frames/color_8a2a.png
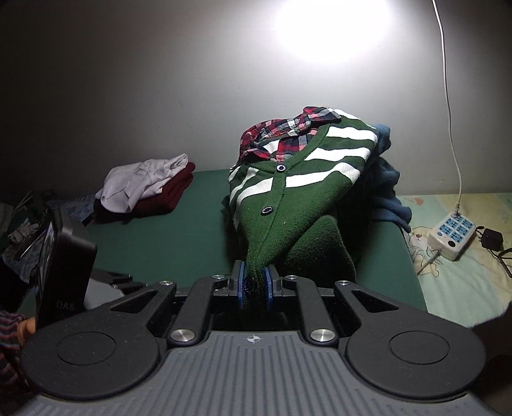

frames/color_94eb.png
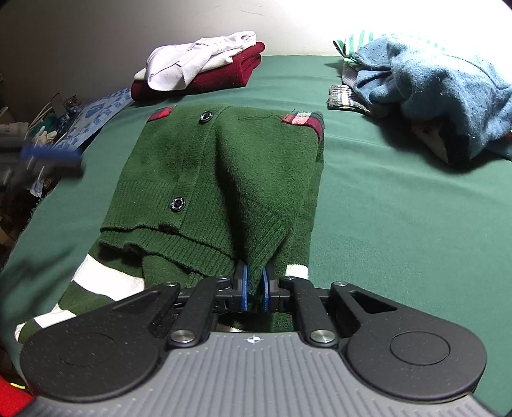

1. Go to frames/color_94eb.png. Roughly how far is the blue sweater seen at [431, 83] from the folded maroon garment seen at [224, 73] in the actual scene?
about 34.7 cm
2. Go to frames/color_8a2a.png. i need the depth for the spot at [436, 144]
about 54.4 cm
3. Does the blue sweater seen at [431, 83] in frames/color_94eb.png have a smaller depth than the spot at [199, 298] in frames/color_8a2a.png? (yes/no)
no
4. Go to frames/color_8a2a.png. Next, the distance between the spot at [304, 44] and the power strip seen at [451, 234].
about 59.7 cm
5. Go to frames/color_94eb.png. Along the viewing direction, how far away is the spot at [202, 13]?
about 46.7 cm
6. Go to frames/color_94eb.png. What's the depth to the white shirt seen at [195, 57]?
about 37.0 cm
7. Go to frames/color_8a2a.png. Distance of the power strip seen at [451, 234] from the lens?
about 43.4 cm
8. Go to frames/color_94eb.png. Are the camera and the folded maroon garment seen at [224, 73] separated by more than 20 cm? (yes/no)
yes
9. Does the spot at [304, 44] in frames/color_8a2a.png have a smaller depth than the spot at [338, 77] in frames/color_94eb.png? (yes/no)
no
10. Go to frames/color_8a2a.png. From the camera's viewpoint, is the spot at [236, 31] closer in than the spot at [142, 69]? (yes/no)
yes
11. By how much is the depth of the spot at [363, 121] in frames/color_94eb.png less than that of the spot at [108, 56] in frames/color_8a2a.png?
27.9 cm
